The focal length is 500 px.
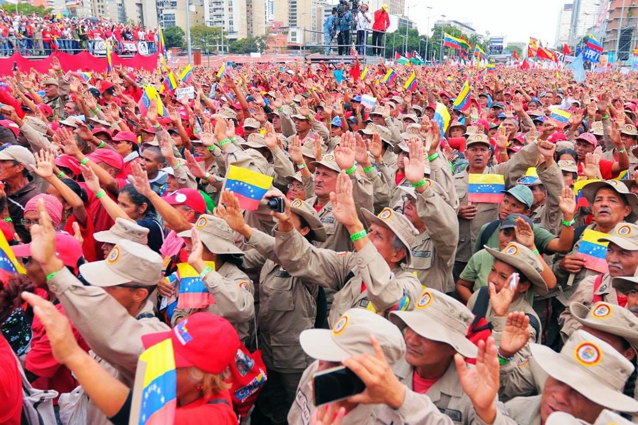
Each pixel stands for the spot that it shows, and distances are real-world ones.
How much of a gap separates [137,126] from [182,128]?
6.01 ft

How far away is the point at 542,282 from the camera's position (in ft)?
11.5

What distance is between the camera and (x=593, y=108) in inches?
392

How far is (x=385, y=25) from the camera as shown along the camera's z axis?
1194 inches

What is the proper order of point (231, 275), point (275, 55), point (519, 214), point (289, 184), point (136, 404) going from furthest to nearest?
1. point (275, 55)
2. point (289, 184)
3. point (519, 214)
4. point (231, 275)
5. point (136, 404)

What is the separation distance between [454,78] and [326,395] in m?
23.5

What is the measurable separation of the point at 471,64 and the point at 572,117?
35656mm

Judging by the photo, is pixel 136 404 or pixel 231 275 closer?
pixel 136 404

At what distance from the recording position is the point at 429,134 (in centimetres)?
557

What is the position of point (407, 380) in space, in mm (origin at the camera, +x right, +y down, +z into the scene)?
(470, 890, 2658)

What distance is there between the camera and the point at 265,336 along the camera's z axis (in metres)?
4.15

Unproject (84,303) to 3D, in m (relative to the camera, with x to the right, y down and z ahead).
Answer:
(-1.08, 0.42, 2.31)

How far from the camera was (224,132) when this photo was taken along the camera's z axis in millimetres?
5777

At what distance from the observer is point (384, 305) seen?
2922 millimetres

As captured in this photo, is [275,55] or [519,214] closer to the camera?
[519,214]

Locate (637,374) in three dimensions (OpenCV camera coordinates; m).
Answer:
(1.72, 0.87, 2.70)

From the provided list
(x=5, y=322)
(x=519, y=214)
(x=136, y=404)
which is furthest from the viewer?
(x=519, y=214)

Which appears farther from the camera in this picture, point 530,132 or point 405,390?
point 530,132

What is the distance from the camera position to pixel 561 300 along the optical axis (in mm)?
4352

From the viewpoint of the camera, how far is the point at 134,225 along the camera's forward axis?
357 cm

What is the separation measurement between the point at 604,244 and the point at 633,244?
60cm

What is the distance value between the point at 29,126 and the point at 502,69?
40.2 metres

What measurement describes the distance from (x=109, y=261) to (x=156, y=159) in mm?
3505
